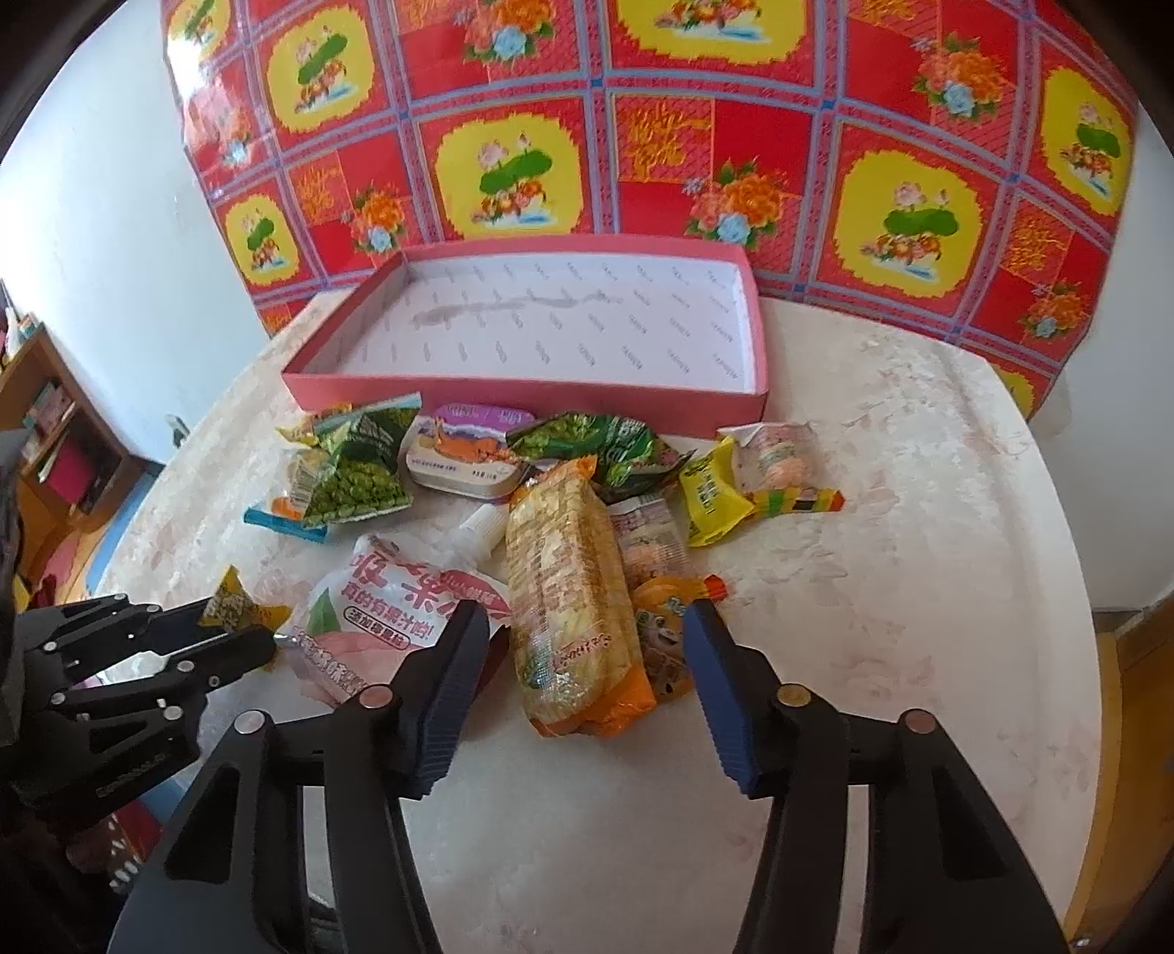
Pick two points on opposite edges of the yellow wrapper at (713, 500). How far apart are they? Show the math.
Physical size ≈ 3.2 cm
Edge pixels: (701, 458), (724, 535)
Size in pixels = √((724 − 701)² + (535 − 458)²) = 80 px
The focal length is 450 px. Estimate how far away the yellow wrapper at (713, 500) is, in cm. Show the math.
Depth = focal length × physical size ÷ size in pixels = 450 × 3.2 ÷ 80 = 18.0 cm
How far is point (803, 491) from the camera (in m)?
0.17
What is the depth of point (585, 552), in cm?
13.6
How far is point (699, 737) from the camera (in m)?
0.13
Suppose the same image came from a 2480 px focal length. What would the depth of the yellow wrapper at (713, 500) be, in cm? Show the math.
Depth = focal length × physical size ÷ size in pixels = 2480 × 3.2 ÷ 80 = 99.2 cm
